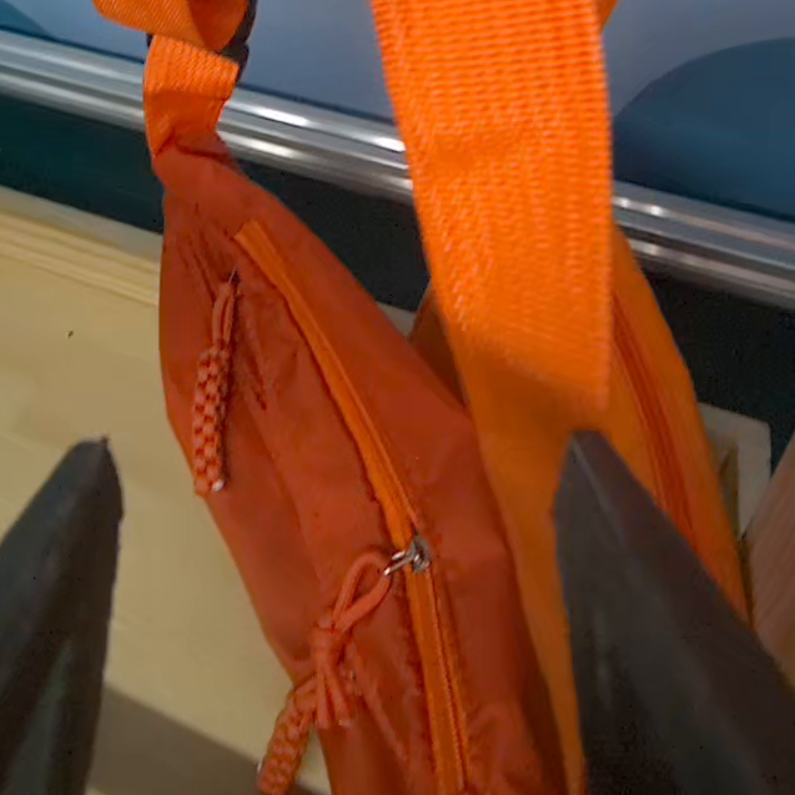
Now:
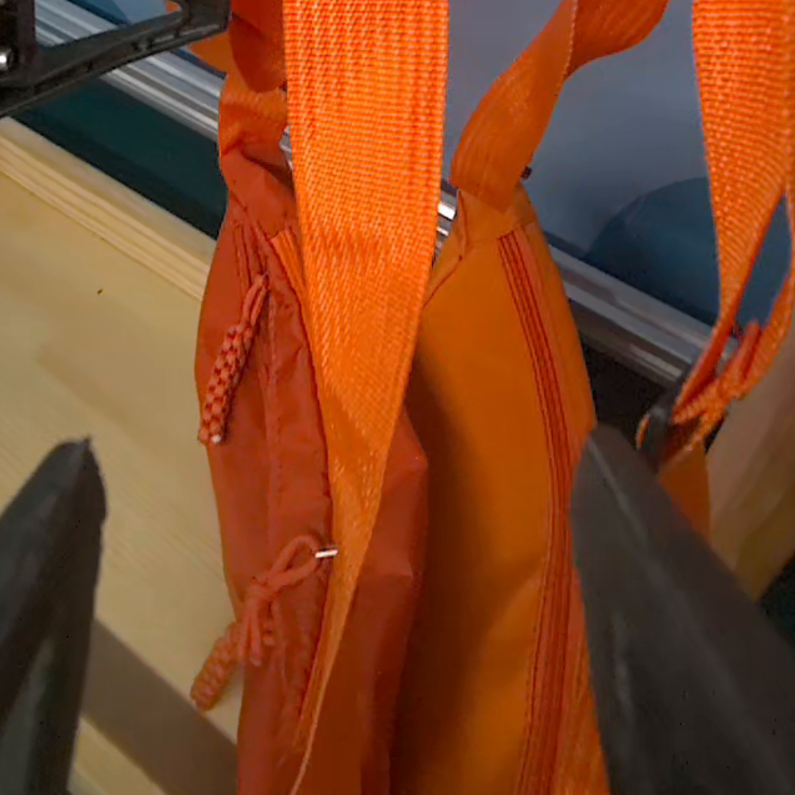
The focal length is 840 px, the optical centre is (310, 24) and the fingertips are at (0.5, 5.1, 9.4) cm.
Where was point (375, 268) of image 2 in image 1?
[521, 168]
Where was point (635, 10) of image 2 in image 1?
out of view
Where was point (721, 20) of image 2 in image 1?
out of view
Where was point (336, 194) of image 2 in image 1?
[450, 84]
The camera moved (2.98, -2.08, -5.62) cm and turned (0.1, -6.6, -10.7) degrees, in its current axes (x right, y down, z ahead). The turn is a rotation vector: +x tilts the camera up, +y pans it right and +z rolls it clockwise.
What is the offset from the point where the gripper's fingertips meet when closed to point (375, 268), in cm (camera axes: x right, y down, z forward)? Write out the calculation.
Match in image 1: (521, 168)
Lens distortion: small
Corrected for the turn = (521, 168) rotated by (-0.1, 6.6, 10.7) degrees = (595, 222)
Disparity in x = 595 - 375 = 220 px
Pixels from centre = 595 - 310 = 285 px
Depth = (focal length · move right - pixels from centre · move ahead) / disparity = (840 · 2.98 - 285 · (-5.62)) / 220 = (2503.2 - (-1601.7)) / 220 = 4104.9 / 220 = 18.7 cm
Right of the camera ≈ 1.4 cm
Down from the camera ≈ 5.1 cm
From the fingertips = (right, down, depth) - fingertips = (1.4, 5.1, 18.7) - (0.5, 5.1, 9.4) = (0.9, 0.0, 9.3) cm
Between the fingers? no
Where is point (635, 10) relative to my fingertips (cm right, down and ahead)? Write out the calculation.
Match in image 1: out of view, so can't triangulate
Depth by eye ≈ 23.4 cm
Right of the camera = (x - centre x) · depth / focal length = (635 - 310) · 23.4 / 840 = 9.1 cm
Down from the camera = (y - centre y) · depth / focal length = (10 - 24) · 23.4 / 840 = -0.4 cm
From the fingertips = (right, down, depth) - fingertips = (9.1, -0.4, 23.4) - (0.5, 5.1, 9.4) = (8.6, -5.5, 14.0) cm
Between the fingers? no
